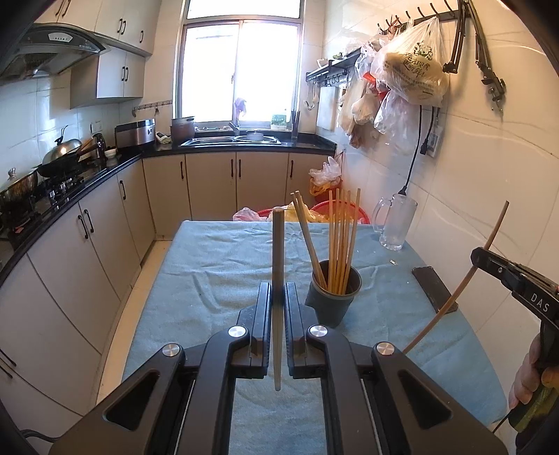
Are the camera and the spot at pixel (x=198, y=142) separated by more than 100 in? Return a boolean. false
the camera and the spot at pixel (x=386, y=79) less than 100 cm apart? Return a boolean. true
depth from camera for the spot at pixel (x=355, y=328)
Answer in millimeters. approximately 350 mm
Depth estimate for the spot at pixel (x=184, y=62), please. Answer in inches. approximately 56 in
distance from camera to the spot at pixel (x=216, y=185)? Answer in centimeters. approximately 151 cm
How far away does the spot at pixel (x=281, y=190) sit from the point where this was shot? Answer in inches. approximately 63 in
